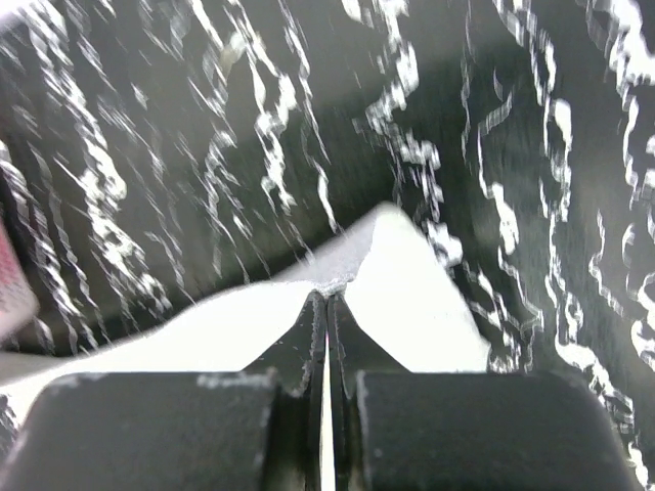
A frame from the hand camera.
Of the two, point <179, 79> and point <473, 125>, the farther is point <179, 79>.
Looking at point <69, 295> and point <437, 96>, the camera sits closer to point <437, 96>.
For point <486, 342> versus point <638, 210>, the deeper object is point <486, 342>.
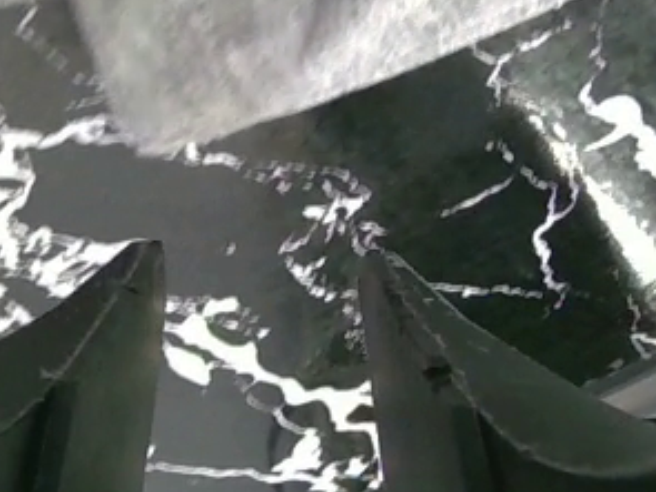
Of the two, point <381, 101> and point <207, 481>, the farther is point <207, 481>.
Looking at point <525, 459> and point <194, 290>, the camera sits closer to point <525, 459>.
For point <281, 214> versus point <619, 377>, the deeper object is point <619, 377>.
